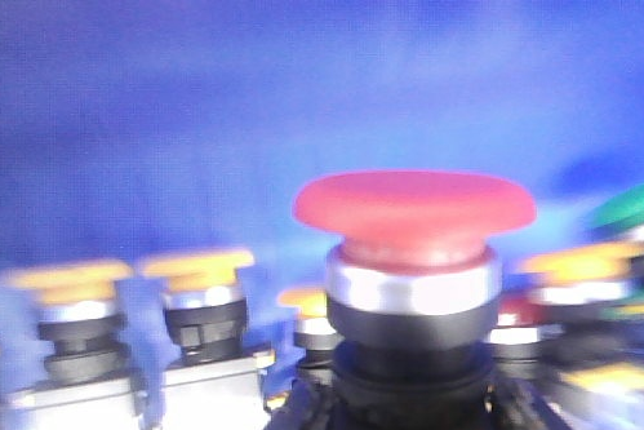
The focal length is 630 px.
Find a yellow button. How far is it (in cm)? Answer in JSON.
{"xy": [191, 270], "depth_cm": 21.3}
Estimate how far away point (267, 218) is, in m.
0.244
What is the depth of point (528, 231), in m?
0.260
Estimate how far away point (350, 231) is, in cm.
9.6
